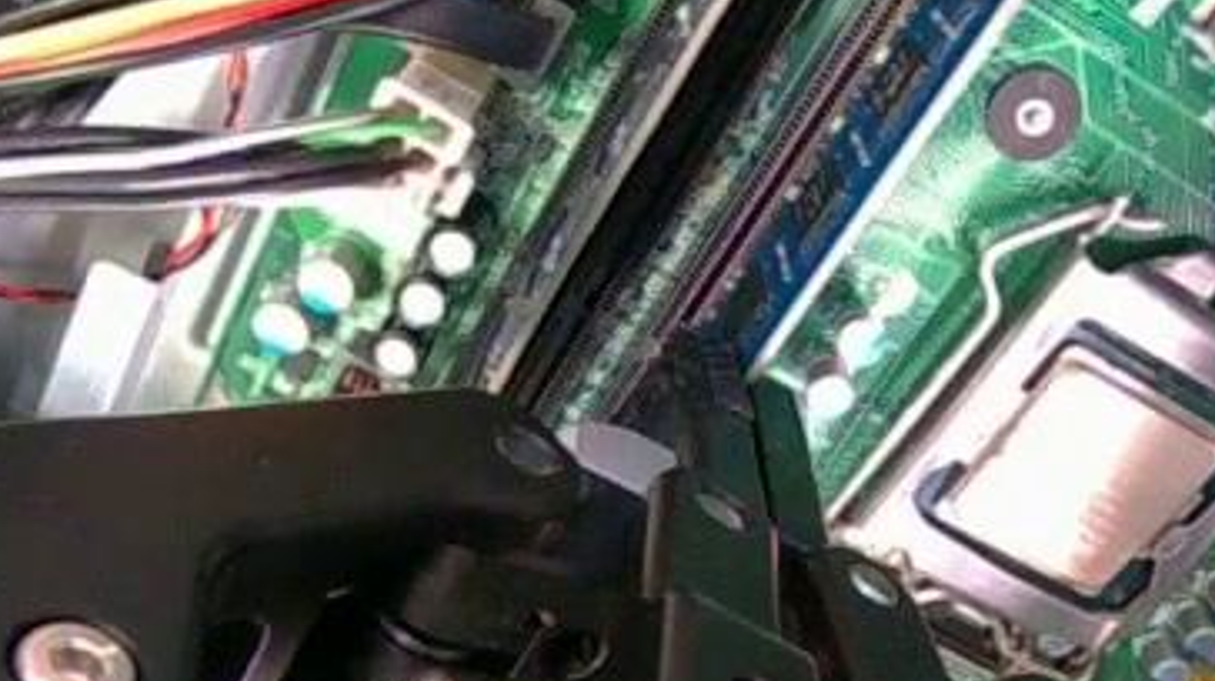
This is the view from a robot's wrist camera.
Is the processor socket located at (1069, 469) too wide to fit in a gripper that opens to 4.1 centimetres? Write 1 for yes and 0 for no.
1

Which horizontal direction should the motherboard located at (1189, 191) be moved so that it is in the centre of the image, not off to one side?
Left

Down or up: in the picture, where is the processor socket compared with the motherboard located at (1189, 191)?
Down

